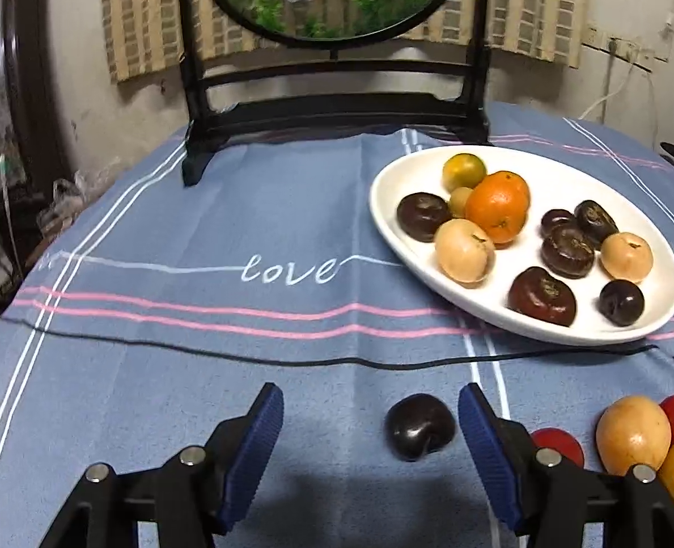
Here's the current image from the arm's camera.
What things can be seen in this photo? Gripper fingers, fruit-like items, a white dish, a blue cloth, a black cord, a black stand and a patterned curtain.
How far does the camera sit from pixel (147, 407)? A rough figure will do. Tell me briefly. Its depth is about 15 cm.
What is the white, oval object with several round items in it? It is a shallow plate or bowl holding what look like fruits.
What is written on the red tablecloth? The cloth is blue, and it says "love".
